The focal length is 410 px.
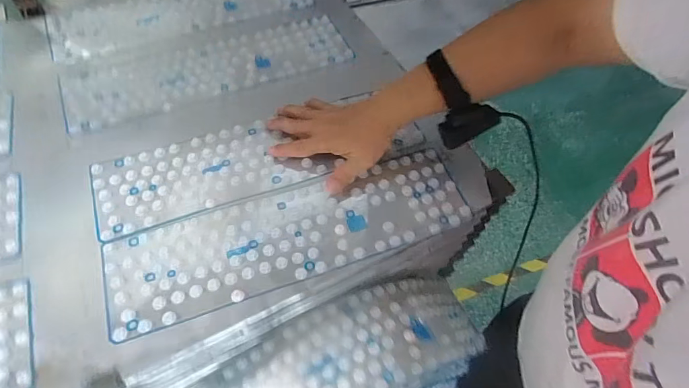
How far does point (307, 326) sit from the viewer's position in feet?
1.596

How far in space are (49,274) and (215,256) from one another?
17.4 cm

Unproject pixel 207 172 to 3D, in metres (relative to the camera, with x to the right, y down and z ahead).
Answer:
(-0.173, -0.028, 0.518)

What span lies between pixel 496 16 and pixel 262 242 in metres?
0.357

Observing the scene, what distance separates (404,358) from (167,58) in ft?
1.789

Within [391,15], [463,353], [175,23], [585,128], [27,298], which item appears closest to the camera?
[27,298]

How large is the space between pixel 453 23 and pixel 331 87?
1519mm

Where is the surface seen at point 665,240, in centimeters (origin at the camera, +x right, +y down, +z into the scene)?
(20.8, 3.0, 26.6)

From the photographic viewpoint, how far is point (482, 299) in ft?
4.624

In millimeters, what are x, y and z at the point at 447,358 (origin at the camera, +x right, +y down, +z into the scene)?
(123, 196, 492)

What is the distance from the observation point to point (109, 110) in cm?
57.3

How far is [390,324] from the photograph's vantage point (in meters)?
0.490

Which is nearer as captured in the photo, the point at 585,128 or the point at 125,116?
the point at 125,116

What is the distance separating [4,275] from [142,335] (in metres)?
0.166

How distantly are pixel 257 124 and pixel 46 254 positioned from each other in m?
0.286

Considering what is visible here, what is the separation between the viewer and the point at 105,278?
0.441 m

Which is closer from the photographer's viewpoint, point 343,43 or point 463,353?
point 463,353

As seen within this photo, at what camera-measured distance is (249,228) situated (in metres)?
0.483

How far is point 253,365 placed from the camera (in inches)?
18.79

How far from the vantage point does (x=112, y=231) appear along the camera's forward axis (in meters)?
0.470

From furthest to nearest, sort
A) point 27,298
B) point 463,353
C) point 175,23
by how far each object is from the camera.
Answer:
point 175,23 > point 463,353 > point 27,298

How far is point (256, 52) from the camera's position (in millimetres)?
653
